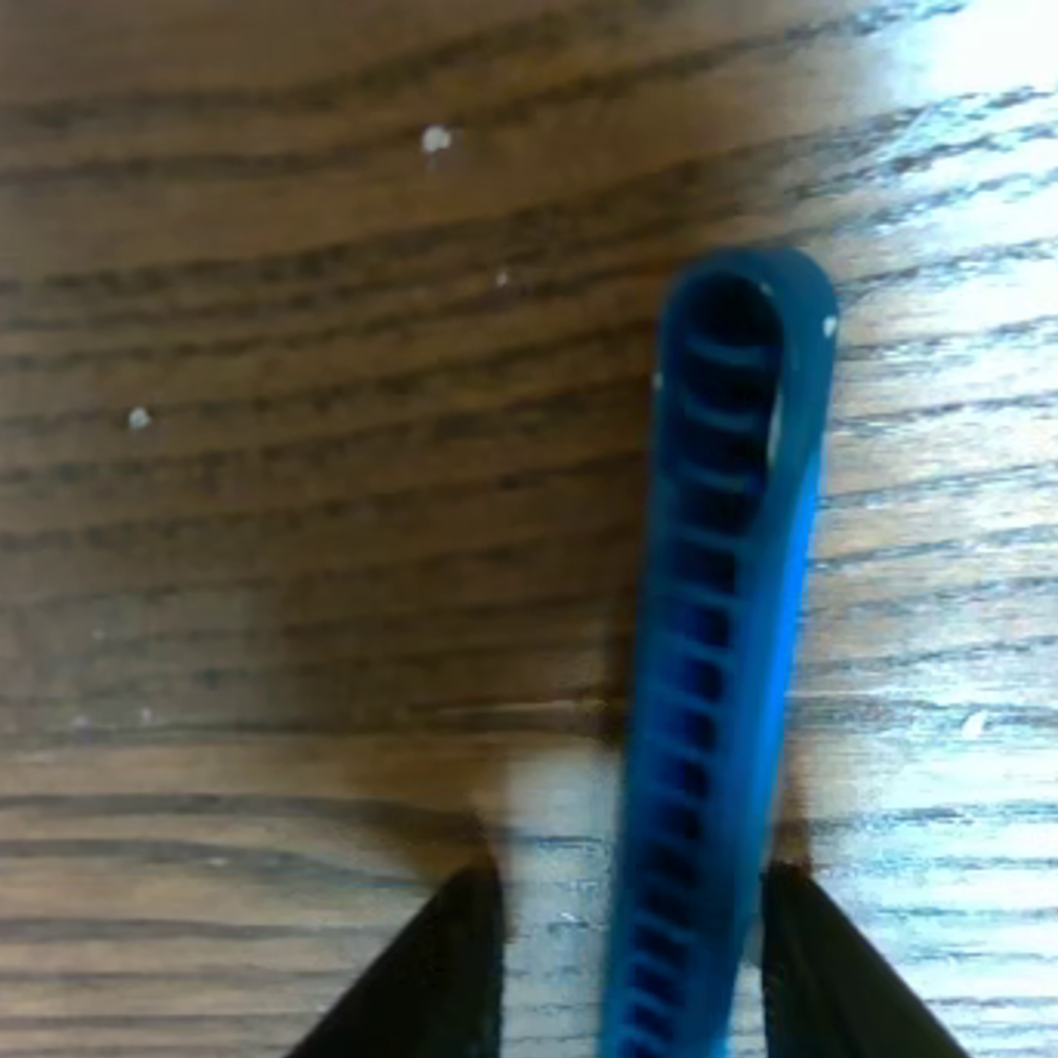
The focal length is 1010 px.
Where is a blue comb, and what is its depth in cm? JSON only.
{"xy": [748, 313], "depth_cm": 7.1}
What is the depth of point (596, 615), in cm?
8.4
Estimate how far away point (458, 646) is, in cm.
8.5
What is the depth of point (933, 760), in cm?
8.9
